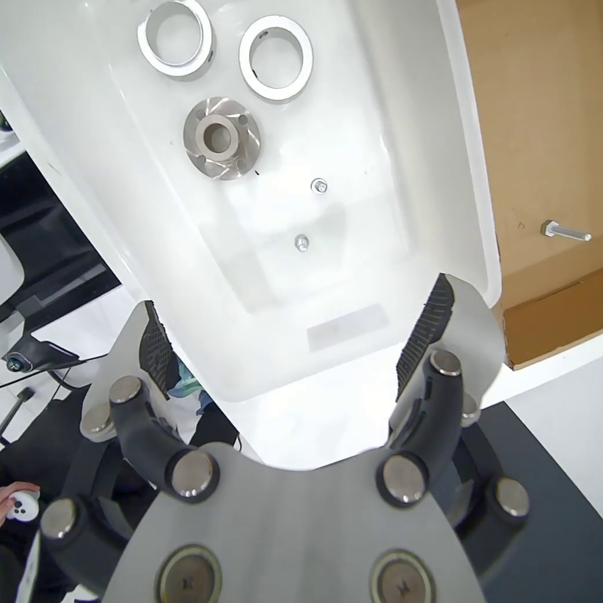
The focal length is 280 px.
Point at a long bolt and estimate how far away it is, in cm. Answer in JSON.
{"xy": [564, 230], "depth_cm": 23.6}
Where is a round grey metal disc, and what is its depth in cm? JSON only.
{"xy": [221, 139], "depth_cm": 19.5}
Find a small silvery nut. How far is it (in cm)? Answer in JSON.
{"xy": [319, 186], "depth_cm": 23.0}
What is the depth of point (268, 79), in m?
0.198
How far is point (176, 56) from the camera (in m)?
0.185
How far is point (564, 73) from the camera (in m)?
0.200
